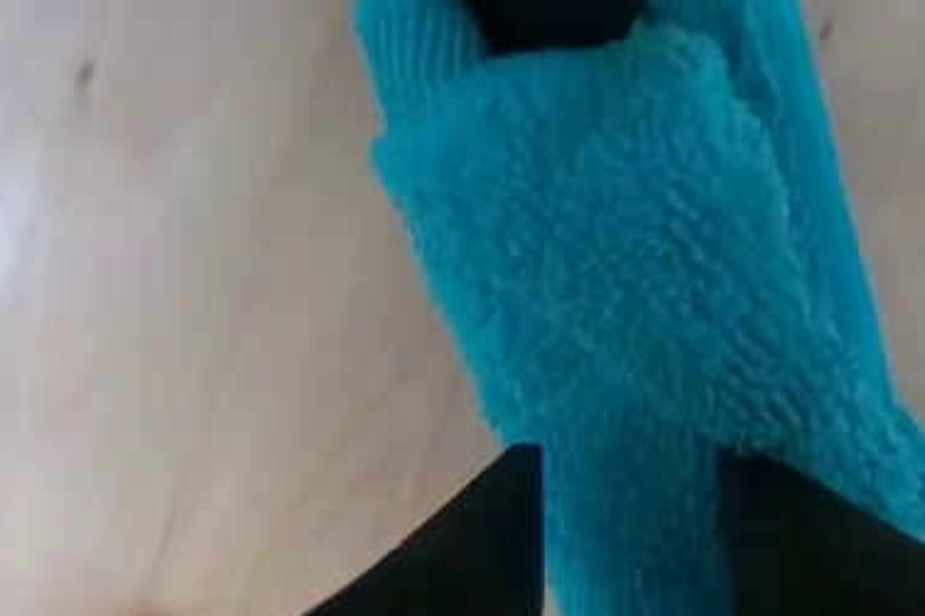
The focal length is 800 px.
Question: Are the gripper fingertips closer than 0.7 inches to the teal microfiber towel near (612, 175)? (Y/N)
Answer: N.

